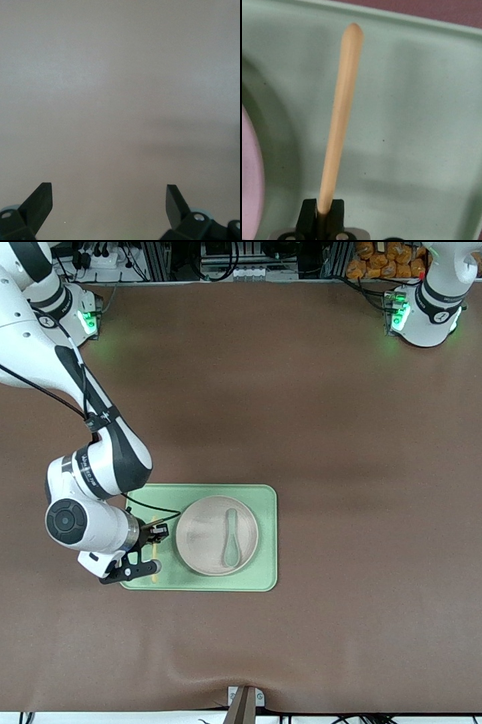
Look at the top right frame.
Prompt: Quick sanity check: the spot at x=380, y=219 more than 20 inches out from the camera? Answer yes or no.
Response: No

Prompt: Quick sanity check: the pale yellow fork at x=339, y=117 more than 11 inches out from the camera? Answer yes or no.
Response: No

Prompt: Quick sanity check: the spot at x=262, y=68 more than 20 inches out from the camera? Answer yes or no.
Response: No

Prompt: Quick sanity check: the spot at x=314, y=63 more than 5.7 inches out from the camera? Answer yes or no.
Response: Yes

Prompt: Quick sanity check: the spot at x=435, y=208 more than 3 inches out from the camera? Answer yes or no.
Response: Yes

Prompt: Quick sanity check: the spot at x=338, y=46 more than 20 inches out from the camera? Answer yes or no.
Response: No

